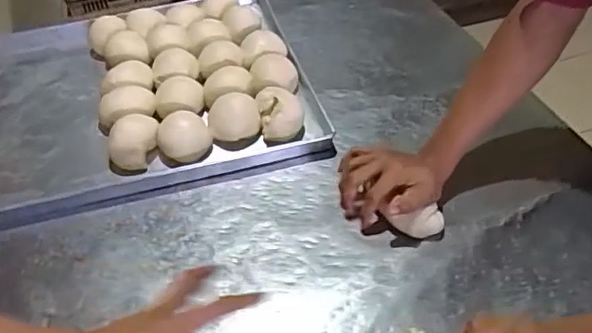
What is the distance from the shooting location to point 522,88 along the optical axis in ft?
2.311

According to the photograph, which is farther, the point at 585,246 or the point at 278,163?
the point at 278,163

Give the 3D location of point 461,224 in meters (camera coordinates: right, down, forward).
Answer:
(0.207, 0.074, 0.685)

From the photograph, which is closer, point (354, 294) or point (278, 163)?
point (354, 294)

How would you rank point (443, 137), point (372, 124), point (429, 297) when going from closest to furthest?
point (429, 297)
point (443, 137)
point (372, 124)

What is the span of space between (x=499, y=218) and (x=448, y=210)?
6.2 centimetres

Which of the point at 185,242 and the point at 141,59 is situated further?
the point at 141,59

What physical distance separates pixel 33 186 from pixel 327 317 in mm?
452

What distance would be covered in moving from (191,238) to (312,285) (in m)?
0.166

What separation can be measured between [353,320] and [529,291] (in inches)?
7.97

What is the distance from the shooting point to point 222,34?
932 mm

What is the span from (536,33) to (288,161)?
1.162ft

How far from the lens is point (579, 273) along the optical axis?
63.2 centimetres

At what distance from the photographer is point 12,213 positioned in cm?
68.1

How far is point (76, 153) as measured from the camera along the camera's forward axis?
2.532 ft

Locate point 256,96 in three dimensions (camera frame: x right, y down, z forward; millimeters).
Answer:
(-61, -105, 799)

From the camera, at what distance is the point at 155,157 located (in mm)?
749

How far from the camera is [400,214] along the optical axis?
0.651 metres

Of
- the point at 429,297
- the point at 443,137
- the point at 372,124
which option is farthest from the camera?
the point at 372,124

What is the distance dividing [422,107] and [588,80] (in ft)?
4.044

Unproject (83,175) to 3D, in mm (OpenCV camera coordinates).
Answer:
(-309, 13, 750)

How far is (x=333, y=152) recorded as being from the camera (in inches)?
30.97

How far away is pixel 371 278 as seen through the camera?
63.1cm
